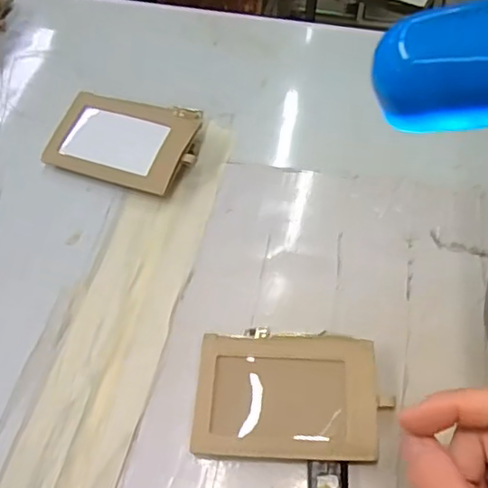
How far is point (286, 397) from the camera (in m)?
0.344
